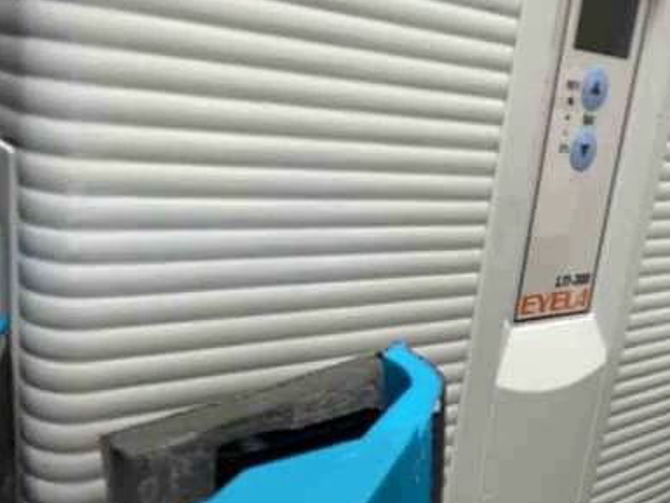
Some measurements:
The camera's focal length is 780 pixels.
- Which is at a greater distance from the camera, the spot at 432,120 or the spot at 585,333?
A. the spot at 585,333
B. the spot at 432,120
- A. the spot at 585,333
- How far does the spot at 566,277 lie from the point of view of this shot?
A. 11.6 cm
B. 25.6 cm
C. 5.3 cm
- B. 25.6 cm
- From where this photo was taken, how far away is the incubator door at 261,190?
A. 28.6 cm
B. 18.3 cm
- B. 18.3 cm
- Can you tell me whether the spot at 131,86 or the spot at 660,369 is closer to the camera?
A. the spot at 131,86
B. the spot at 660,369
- A. the spot at 131,86
